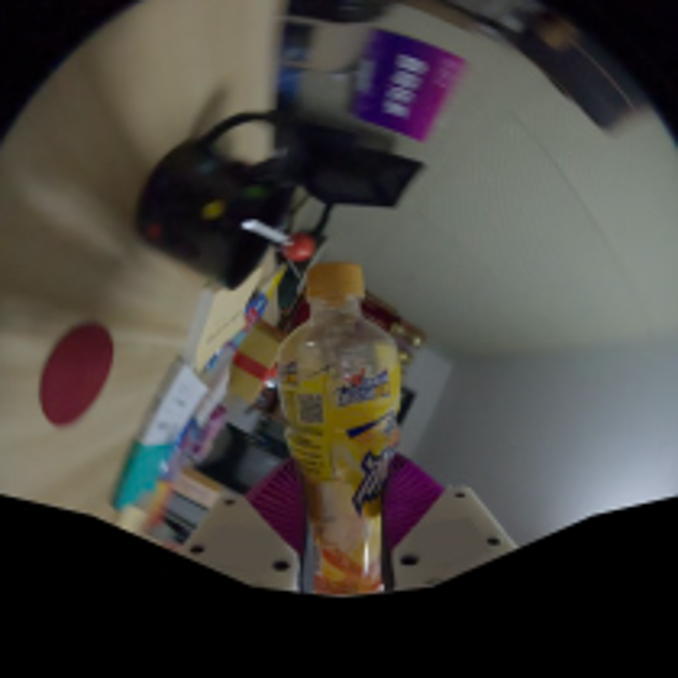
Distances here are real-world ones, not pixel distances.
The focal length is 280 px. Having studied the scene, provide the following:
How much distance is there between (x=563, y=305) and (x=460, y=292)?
97.7 cm

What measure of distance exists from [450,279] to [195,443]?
7.383 ft

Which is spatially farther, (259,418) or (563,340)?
(259,418)

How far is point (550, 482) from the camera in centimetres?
154.7

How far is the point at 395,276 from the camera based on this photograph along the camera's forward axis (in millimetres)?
2724

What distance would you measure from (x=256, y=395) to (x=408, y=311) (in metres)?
2.834

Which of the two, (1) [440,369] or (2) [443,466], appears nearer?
(2) [443,466]

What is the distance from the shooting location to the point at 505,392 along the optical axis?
8.744 feet

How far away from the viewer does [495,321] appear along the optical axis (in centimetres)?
243.9

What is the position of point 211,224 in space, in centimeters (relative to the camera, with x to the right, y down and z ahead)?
(-7.5, -6.7, 14.4)

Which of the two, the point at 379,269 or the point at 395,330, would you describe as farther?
the point at 395,330

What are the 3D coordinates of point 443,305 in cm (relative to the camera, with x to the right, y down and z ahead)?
(106.5, -34.7, 272.7)

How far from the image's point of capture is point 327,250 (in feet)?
9.557

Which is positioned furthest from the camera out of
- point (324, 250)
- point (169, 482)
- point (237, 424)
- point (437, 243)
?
point (237, 424)

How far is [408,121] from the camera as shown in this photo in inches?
41.64

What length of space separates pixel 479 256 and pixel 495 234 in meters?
0.296

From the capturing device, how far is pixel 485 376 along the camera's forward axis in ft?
10.255

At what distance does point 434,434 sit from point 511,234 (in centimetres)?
287.8

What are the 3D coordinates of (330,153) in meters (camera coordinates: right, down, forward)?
(-0.041, -0.873, 1.121)

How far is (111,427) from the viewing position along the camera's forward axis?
224 mm

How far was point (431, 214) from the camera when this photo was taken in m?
1.702

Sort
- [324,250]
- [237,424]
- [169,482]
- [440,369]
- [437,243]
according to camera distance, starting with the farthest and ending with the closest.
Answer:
[440,369], [237,424], [324,250], [437,243], [169,482]

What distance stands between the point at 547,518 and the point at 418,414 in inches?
98.33
